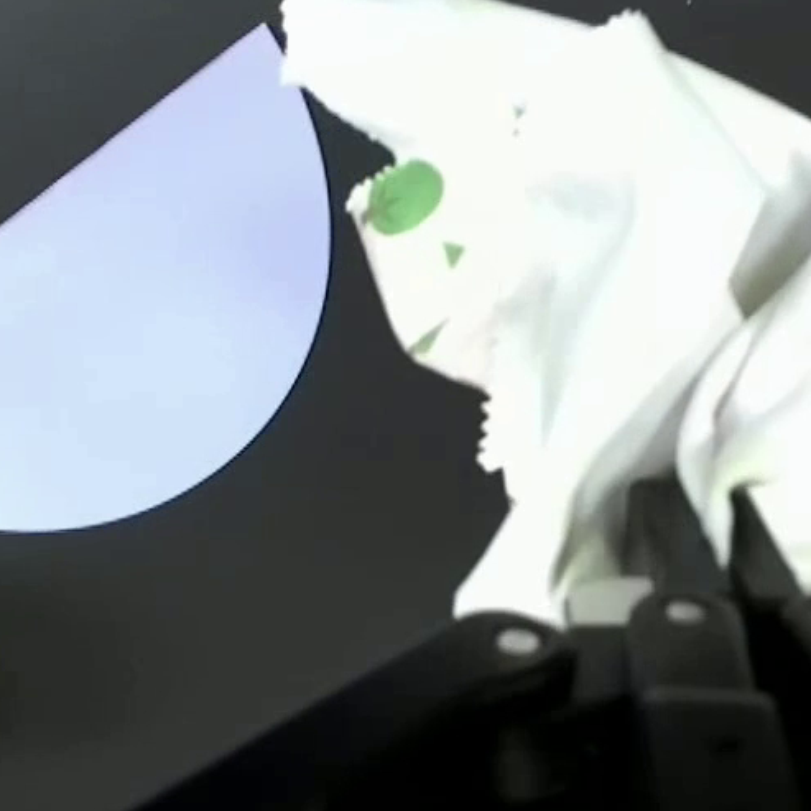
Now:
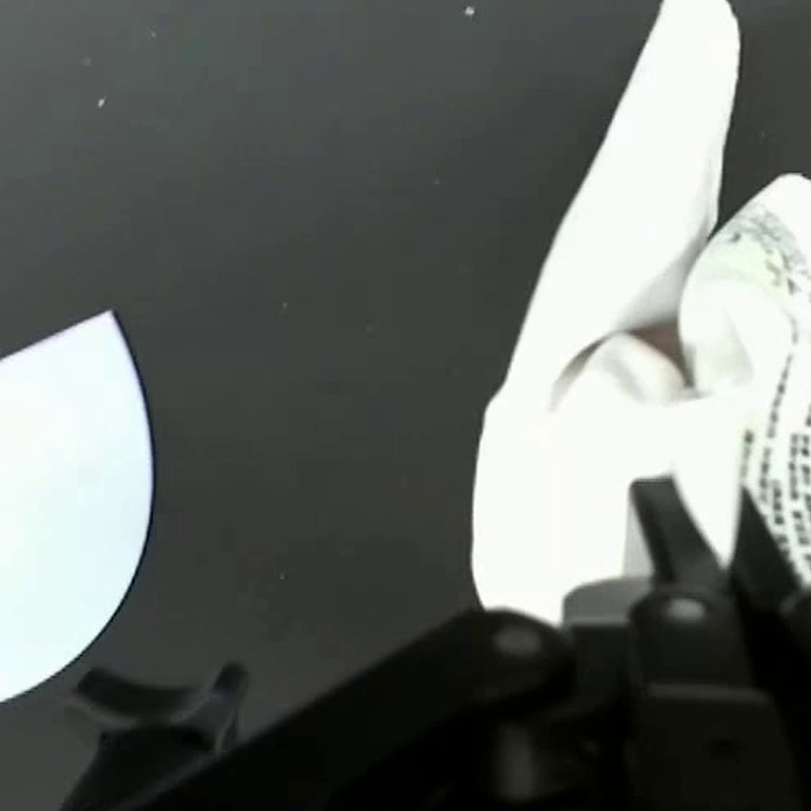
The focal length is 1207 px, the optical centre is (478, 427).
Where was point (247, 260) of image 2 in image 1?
out of view
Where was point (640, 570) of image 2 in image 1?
moved
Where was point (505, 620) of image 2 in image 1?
on the gripper
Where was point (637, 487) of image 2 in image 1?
moved
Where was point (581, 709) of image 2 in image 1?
on the gripper
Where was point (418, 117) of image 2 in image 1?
out of view
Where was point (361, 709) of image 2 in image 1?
on the gripper
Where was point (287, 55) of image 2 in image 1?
out of view
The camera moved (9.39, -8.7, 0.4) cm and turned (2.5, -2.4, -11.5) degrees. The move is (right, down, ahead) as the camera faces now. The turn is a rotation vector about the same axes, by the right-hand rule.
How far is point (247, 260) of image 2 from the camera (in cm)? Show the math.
Same point in image 1: out of view, so can't triangulate
Estimated depth ≈ 39.7 cm
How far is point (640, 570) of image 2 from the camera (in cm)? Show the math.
Same point in image 1: it moved, so can't triangulate
Estimated depth ≈ 15.6 cm
